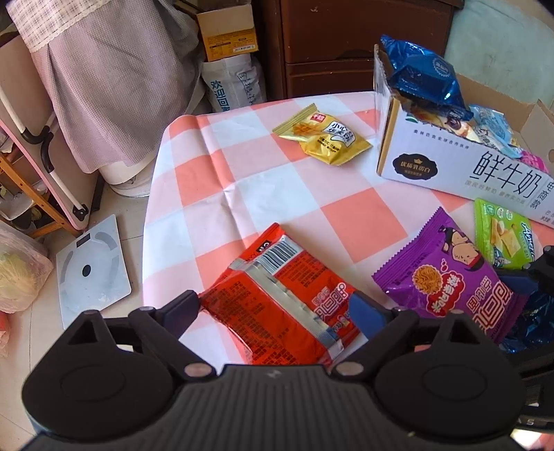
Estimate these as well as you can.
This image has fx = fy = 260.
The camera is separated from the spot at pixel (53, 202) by 19.7 inches.
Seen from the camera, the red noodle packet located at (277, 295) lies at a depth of 5.8 inches.
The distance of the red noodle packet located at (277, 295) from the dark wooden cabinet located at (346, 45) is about 21.1 inches.
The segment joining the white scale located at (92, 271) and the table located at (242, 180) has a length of 21.8 inches.
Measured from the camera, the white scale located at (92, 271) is 21.2 inches away.
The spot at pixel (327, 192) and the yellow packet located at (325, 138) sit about 2.2 inches from each other.
